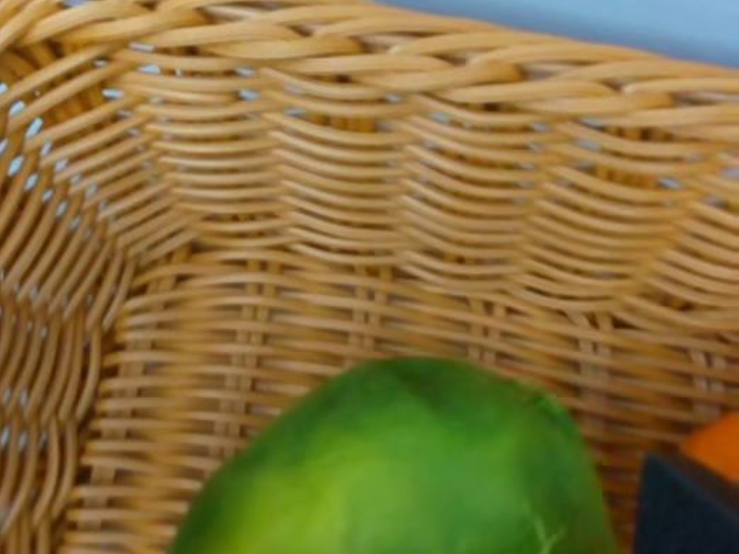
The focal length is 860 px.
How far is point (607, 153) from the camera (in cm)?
14.6
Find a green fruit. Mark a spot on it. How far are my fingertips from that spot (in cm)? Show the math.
Where the fingertips would meet: at (315, 510), depth ≈ 12.0 cm
Green fruit: at (397, 499), depth ≈ 12.3 cm
Forward = object depth - fingertip depth = 12.3 - 12.0 = 0.3 cm
Right of the fingertips ≈ 1.2 cm
Down from the fingertips ≈ -0.1 cm
Distance = sqrt(forward^2 + right^2 + down^2) = sqrt(0.3^2 + 1.2^2 + (-0.1)^2) = 1.2 cm
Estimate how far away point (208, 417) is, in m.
0.188
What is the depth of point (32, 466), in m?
0.172
